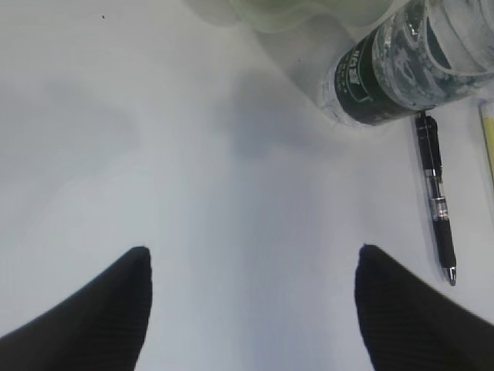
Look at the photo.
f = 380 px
Q: If the photo were flipped horizontally, which side would the pen at (426, 125) be on, right or left?
1) right
2) left
A: 2)
Q: If the robot shifts sideways to the camera's right, does it go toward or away from the bottle at (428, 57)?
1) away from
2) toward
A: 2)
Q: If the screen darkens row by row starting at the bottom, which of the bottle at (428, 57) or the pen at (426, 125) goes dark first?
1) the pen
2) the bottle
A: 1)
Q: If the hand sits mid-frame, which side of it, right or left, has less room to spare because of the bottle at (428, 57)?
1) left
2) right
A: 2)
Q: In a top-to-bottom list of what's in the photo, would the bottle at (428, 57) be placed ahead of the pen at (426, 125)?
1) yes
2) no
A: 1)
